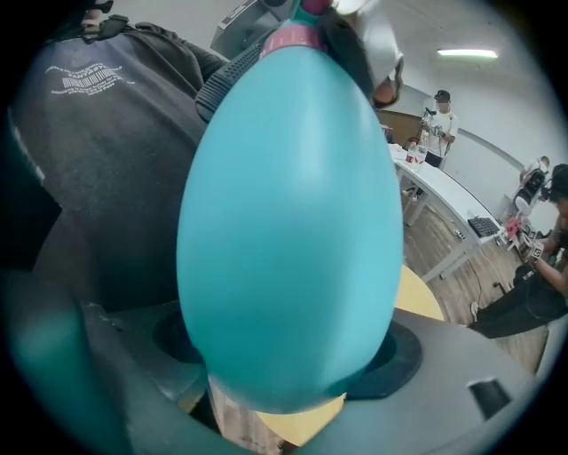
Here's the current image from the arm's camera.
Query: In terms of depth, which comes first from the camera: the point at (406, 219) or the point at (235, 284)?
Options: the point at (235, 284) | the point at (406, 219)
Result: the point at (235, 284)
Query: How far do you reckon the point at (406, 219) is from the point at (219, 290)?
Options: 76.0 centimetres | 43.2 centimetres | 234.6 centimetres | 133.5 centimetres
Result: 234.6 centimetres
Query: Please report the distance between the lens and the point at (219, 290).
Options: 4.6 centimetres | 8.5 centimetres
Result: 8.5 centimetres
